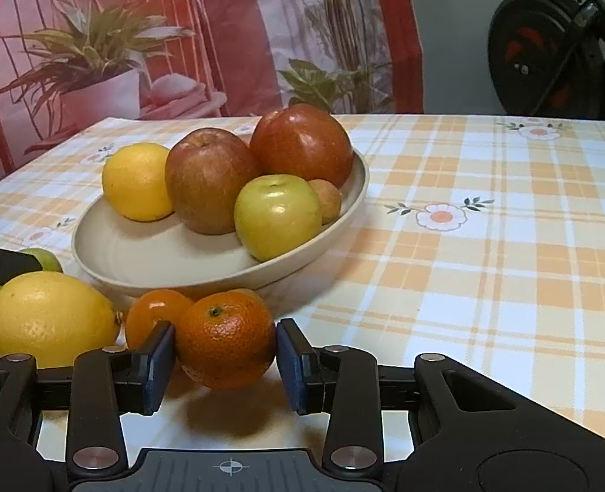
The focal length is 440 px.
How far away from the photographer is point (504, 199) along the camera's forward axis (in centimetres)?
25.9

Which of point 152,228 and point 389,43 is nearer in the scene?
point 152,228

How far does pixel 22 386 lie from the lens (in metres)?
0.07

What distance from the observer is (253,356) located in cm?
13.0

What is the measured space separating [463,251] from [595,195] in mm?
116

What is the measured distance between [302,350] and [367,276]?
118 millimetres

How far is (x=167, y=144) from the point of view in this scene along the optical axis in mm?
458

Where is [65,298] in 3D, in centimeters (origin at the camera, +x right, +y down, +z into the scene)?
(-10.3, 2.4, 17.1)

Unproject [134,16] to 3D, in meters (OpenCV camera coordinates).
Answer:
(-0.269, -0.387, 0.621)

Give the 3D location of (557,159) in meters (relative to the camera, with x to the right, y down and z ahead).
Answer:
(0.197, -0.061, 0.288)

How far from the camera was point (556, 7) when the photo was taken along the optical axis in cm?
89.4

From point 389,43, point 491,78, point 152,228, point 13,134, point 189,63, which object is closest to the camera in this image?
point 152,228

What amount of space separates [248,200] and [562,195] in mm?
202

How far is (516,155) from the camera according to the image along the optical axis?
30.4cm

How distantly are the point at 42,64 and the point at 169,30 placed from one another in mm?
228

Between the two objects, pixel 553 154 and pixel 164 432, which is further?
pixel 553 154

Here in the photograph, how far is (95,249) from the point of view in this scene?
266 millimetres

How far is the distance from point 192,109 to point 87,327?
25.74 inches

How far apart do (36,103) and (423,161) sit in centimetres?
61.9

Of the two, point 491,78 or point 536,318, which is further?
point 491,78

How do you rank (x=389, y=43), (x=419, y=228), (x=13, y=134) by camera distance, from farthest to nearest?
1. (x=389, y=43)
2. (x=13, y=134)
3. (x=419, y=228)

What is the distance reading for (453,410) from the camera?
7.2cm

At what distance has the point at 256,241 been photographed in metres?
0.22
